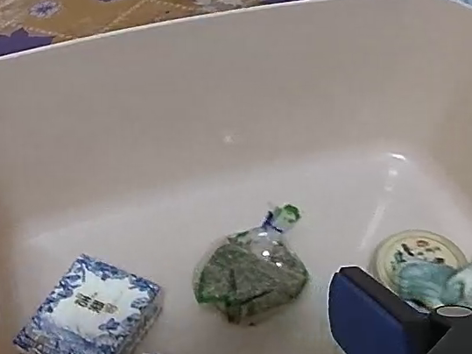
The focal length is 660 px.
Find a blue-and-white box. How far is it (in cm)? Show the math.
Pixel: (88, 326)
Opposite edges: (47, 294), (132, 351)
Apparent size = √((132 − 47)² + (351 − 294)²) = 102 px
Actual size ≈ 5.1 cm
Distance = focal length × actual size ÷ apparent size = 660 × 5.1 ÷ 102 = 33.0 cm
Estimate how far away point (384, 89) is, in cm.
38.3
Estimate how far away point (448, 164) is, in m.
0.38
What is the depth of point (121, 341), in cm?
29.5
